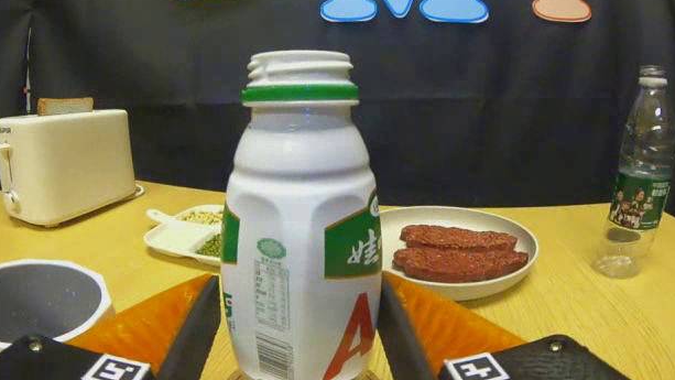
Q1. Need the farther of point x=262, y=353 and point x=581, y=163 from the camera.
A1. point x=581, y=163

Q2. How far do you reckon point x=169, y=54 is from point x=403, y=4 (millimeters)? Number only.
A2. 554

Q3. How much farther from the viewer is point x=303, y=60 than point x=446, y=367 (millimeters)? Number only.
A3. 21

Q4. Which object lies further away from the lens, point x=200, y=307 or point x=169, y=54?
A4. point x=169, y=54

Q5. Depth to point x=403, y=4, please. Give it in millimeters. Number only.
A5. 621

